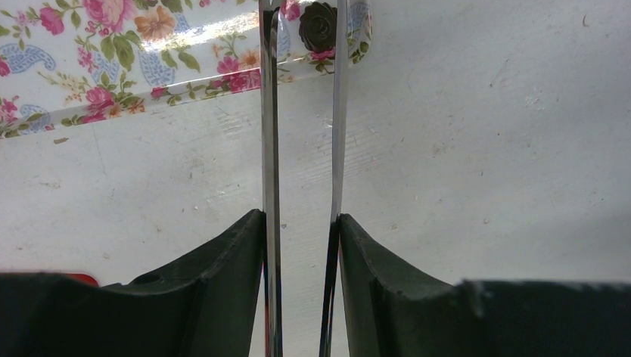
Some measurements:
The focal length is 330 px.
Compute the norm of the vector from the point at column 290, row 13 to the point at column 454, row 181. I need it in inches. 6.9 in
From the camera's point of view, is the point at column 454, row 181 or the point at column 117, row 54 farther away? the point at column 454, row 181
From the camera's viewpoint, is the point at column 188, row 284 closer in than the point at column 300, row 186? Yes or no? yes
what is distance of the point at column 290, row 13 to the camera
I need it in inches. 8.2 in
